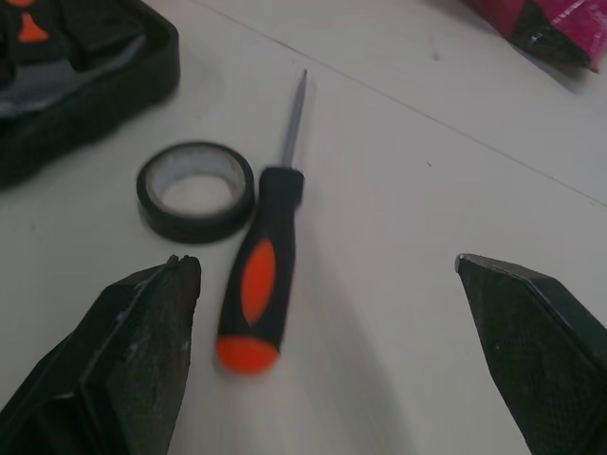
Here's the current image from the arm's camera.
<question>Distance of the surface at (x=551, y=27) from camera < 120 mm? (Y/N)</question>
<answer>N</answer>
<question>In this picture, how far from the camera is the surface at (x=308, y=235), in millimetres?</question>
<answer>about 173 mm</answer>
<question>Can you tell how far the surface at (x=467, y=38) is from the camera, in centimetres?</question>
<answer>about 31.6 cm</answer>
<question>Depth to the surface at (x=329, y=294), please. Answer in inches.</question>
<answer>about 6.2 in</answer>
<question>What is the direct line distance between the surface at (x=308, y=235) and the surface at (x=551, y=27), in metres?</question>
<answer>about 0.265 m</answer>
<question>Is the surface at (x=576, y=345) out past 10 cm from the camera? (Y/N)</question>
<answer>N</answer>
